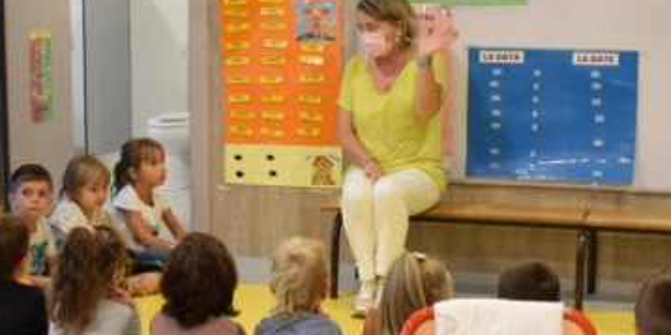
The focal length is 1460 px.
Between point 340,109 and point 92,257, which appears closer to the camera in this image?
point 92,257

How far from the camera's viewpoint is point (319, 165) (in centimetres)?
632

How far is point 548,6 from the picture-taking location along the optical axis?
233 inches

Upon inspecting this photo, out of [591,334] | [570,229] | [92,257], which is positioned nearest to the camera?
[591,334]

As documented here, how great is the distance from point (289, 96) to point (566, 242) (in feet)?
4.41

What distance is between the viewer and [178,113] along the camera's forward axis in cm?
899

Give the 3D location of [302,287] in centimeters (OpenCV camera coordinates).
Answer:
(-9, 32, 387)

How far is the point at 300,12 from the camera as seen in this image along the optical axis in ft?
20.4

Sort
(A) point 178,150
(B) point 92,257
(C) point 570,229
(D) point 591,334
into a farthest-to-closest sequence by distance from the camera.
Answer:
(A) point 178,150 → (C) point 570,229 → (B) point 92,257 → (D) point 591,334

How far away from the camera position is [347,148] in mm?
6038

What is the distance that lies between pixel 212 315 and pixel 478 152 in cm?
239

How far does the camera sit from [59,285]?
4.18 metres

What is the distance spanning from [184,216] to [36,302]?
362cm

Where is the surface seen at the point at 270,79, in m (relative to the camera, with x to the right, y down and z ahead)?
(-0.28, -0.38, 6.32)

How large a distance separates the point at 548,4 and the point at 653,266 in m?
1.18

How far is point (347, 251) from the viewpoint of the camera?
20.9ft

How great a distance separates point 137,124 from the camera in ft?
30.8

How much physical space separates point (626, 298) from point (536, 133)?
2.58ft

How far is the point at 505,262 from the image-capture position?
619 centimetres

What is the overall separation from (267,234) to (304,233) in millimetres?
171

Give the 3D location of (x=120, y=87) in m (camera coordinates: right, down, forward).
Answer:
(-1.35, -0.51, 9.24)

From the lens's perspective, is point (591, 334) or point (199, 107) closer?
point (591, 334)
